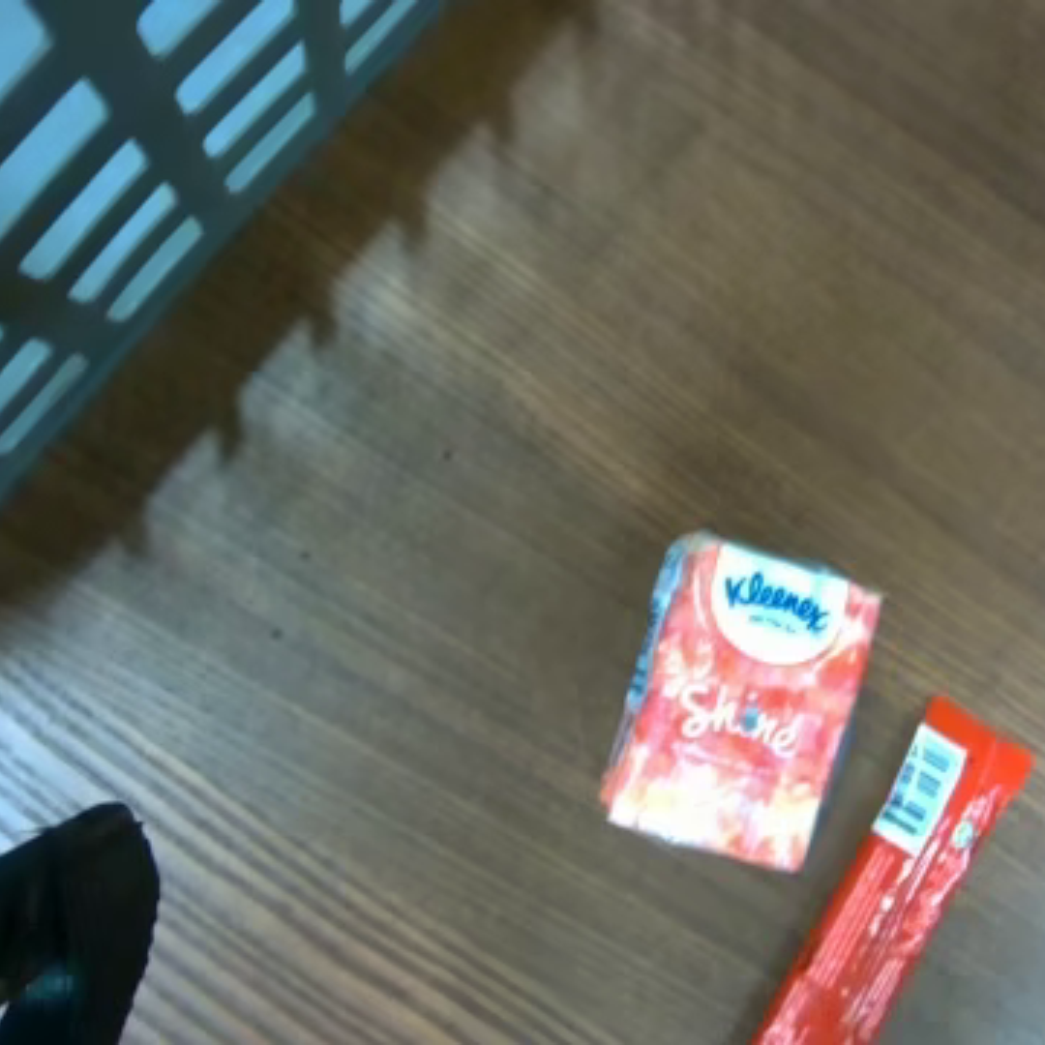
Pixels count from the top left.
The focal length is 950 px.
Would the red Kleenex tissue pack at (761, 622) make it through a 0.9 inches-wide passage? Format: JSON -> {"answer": false}
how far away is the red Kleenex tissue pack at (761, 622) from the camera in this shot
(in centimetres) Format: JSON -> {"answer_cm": 23.6}
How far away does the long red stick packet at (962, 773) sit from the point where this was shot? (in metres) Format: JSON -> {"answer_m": 0.270}
